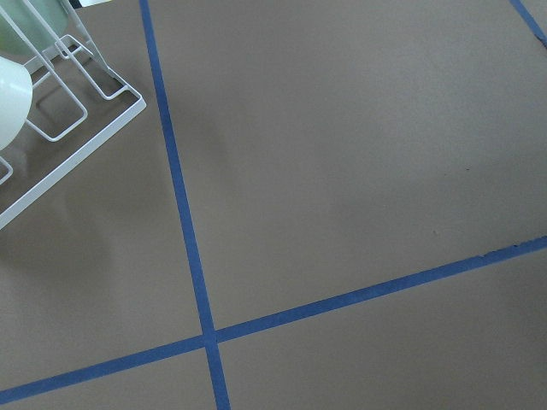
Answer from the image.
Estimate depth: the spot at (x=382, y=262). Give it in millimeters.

336 mm

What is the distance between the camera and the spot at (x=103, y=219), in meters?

0.362 m

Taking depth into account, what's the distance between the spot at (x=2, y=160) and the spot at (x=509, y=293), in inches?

18.2 in

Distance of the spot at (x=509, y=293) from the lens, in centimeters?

32.2 cm

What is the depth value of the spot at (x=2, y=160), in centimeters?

36.9 cm

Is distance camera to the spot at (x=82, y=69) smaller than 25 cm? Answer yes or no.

no

